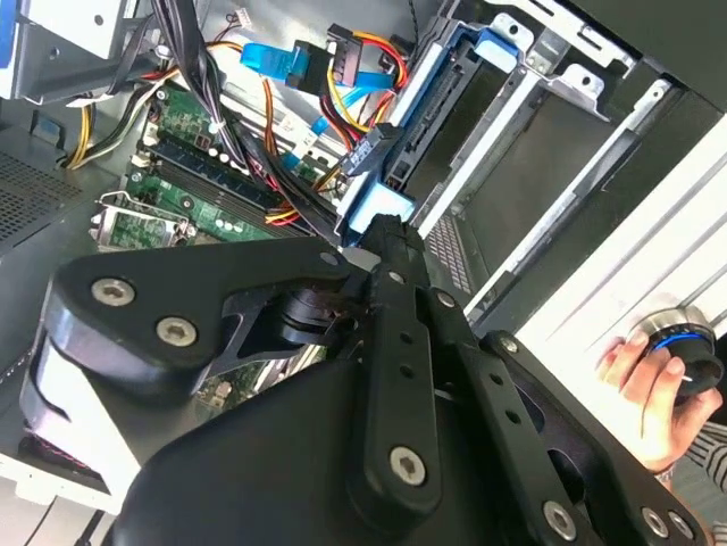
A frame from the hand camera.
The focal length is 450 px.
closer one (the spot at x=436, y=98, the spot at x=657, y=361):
spot at x=436, y=98
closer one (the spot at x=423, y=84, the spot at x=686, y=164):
spot at x=423, y=84
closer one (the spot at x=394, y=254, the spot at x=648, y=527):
spot at x=648, y=527
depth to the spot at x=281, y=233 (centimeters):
37
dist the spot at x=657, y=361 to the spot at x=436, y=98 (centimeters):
33
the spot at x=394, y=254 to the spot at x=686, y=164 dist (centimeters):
33
